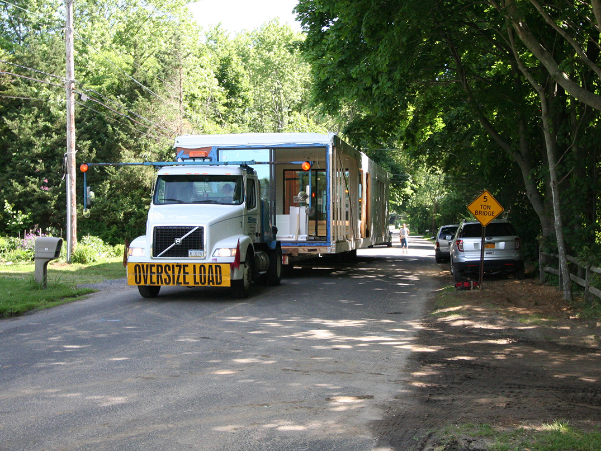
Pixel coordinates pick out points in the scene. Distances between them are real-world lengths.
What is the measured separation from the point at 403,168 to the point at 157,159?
810 inches

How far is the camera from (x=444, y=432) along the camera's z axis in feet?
19.3

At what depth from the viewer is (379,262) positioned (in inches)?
1212

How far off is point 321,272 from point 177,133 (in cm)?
2539

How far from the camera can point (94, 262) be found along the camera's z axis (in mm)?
26015

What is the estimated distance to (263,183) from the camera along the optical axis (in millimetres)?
17742

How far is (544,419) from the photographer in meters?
6.15

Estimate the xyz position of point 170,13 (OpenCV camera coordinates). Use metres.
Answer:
(-10.36, -16.96, 55.34)

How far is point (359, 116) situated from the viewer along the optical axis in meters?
26.6

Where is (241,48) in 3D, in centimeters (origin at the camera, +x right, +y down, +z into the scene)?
(-578, -1745, 6809)

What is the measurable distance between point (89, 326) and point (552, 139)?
1050cm

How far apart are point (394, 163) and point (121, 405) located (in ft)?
175

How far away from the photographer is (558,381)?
7.79 meters

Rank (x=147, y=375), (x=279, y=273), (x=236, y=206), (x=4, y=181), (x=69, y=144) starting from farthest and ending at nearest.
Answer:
1. (x=4, y=181)
2. (x=69, y=144)
3. (x=279, y=273)
4. (x=236, y=206)
5. (x=147, y=375)

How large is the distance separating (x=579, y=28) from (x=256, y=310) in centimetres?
896

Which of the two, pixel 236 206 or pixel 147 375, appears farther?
pixel 236 206

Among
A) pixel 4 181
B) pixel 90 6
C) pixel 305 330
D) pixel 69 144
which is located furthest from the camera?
pixel 90 6

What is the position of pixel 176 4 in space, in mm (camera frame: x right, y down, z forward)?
(-9950, -17702, 55536)

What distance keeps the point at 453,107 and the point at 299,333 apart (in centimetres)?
1355

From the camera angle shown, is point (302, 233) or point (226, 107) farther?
point (226, 107)

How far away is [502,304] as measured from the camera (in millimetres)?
14289

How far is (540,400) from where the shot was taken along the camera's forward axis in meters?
6.91
